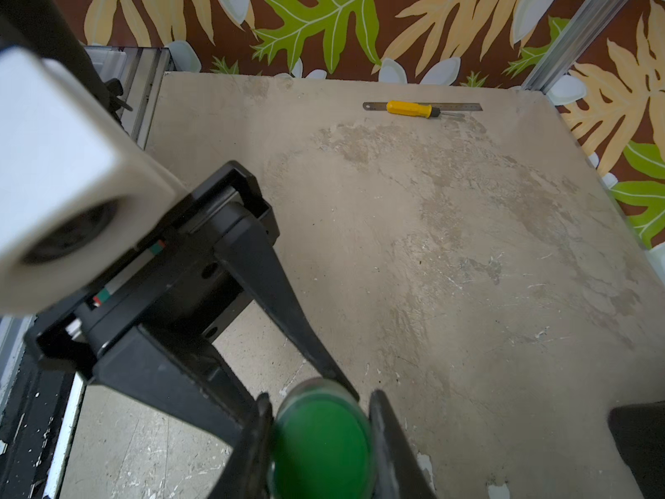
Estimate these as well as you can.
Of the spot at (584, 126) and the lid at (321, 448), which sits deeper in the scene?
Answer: the spot at (584, 126)
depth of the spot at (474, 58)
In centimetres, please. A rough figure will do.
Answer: ~57 centimetres
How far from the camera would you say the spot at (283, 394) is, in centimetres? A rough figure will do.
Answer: ~27 centimetres
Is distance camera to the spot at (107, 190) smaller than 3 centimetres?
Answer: no
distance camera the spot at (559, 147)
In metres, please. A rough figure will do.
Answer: ~0.51 metres
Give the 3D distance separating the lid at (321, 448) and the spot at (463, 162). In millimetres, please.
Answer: ~470 millimetres
